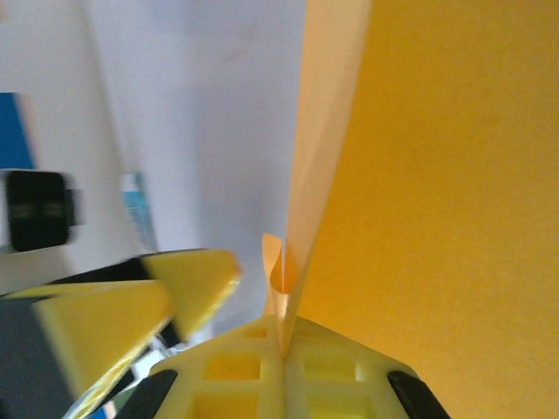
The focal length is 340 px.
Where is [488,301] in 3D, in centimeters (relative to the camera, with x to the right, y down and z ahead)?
(9.0, 4.0, 14.6)

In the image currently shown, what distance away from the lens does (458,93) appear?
5.17 inches

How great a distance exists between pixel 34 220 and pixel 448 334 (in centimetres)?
21.7

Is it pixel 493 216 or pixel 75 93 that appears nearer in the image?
pixel 493 216

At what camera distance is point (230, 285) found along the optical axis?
201 mm

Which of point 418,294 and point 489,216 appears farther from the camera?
point 418,294

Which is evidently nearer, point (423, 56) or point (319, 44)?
point (423, 56)

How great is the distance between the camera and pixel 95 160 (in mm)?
637

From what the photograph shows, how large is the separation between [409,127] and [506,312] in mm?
88

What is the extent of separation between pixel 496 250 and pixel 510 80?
65 mm

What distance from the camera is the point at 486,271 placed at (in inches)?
5.64

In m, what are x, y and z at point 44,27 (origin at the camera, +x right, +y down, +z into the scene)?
(-0.404, -0.315, 0.587)

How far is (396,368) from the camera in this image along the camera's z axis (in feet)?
0.21

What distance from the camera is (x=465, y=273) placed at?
150 mm

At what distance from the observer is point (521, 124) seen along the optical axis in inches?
4.71

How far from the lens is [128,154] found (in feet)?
1.86

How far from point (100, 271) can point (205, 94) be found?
0.17 m

